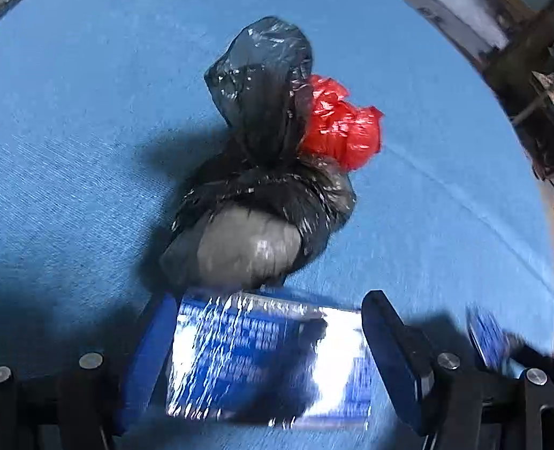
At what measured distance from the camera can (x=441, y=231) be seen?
0.23 metres

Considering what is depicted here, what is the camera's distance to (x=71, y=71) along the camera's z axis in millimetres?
170

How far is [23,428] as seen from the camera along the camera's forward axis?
0.164 ft

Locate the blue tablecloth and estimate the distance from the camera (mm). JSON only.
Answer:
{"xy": [80, 122], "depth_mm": 160}

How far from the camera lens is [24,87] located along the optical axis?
153mm

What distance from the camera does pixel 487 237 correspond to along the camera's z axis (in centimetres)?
24.8

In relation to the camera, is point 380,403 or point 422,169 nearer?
point 380,403

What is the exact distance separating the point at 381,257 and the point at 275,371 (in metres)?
0.10

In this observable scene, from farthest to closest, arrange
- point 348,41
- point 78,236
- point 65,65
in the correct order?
1. point 348,41
2. point 65,65
3. point 78,236

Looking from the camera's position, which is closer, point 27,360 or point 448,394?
point 448,394

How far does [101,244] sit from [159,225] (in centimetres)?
3.1

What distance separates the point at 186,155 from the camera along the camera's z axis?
17.7 centimetres

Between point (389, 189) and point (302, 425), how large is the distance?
165mm

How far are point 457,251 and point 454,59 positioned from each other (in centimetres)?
34.5

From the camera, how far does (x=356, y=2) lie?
1.160 feet

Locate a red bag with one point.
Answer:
[342, 128]

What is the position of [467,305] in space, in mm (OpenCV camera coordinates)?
(139, 60, 208)

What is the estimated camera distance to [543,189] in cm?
169.7

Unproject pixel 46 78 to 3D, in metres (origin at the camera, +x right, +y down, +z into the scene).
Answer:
(-0.151, -0.095, 0.161)
